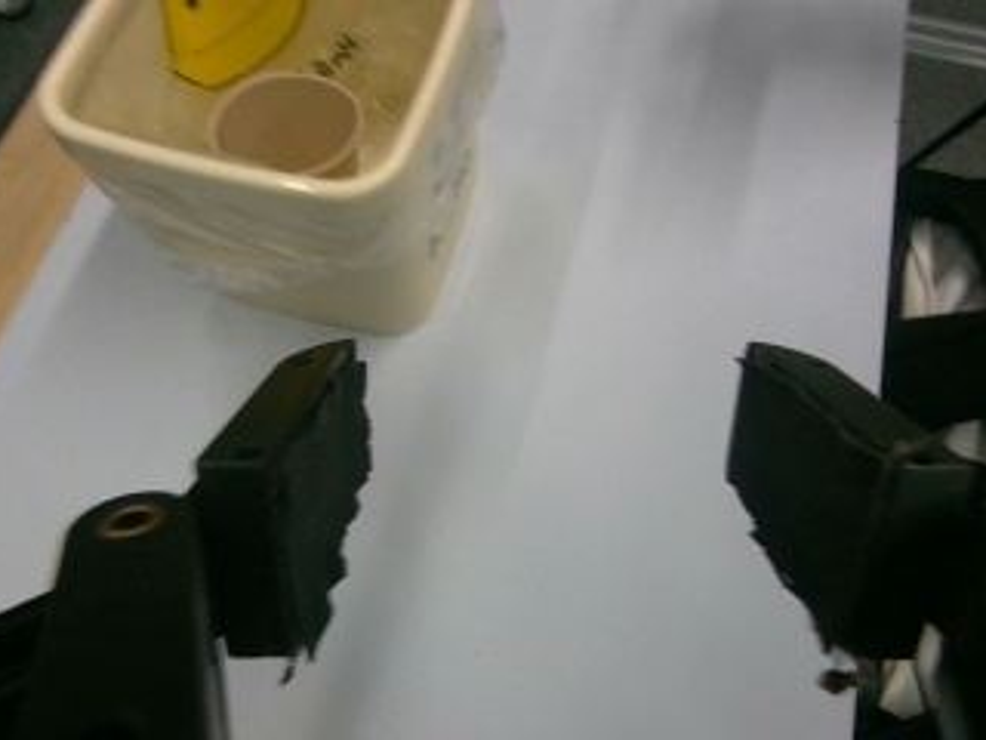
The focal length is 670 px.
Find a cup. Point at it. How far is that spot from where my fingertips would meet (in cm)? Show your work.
Where the fingertips would meet: pixel (543, 415), depth ≈ 11.4 cm
Cup: pixel (291, 124), depth ≈ 36.3 cm
Forward = object depth - fingertip depth = 36.3 - 11.4 = 24.9 cm
Right of the fingertips ≈ -11.6 cm
Down from the fingertips ≈ -14.1 cm
Distance = sqrt(forward^2 + right^2 + down^2) = sqrt(24.9^2 + (-11.6)^2 + (-14.1)^2) = 30.9 cm
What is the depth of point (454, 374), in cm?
38.0
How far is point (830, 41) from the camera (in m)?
0.459
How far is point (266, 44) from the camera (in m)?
0.371
